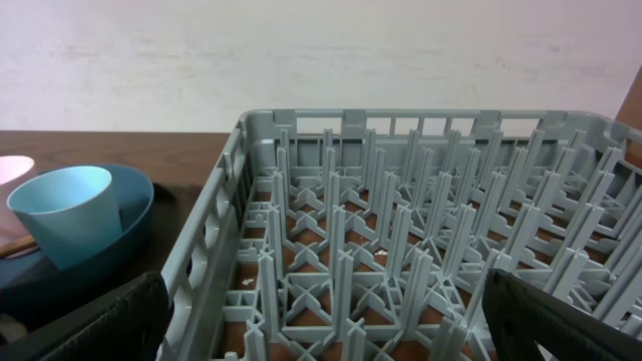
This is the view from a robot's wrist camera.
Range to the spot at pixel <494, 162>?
43.0 centimetres
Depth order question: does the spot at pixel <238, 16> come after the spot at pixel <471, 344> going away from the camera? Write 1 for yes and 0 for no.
1
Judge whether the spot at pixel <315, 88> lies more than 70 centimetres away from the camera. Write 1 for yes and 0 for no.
0
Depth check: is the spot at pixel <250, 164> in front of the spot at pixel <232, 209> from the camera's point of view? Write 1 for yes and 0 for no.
0
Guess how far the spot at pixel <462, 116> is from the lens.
42.3 centimetres
